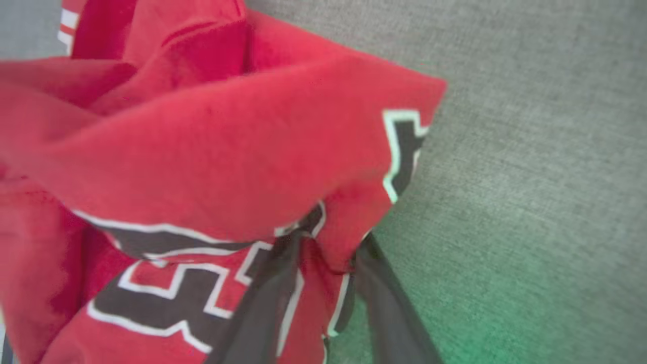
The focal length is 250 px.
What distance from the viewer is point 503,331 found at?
7.7 cm

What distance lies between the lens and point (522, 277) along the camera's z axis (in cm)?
7.5

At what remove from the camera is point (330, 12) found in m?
0.100

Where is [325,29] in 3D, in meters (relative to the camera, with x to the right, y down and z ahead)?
(0.001, -0.062, 0.100)

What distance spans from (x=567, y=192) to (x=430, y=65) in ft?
0.192

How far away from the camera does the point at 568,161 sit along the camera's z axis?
0.239 feet

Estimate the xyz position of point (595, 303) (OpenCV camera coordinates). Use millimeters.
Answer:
(81, 36, 69)

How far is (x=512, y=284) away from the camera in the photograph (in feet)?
0.250

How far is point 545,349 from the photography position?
0.240 feet

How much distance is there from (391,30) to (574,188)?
0.079m

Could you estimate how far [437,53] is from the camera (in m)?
0.087

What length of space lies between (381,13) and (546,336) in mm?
123

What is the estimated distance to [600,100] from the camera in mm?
71

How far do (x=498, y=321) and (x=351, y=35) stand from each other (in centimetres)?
11.2
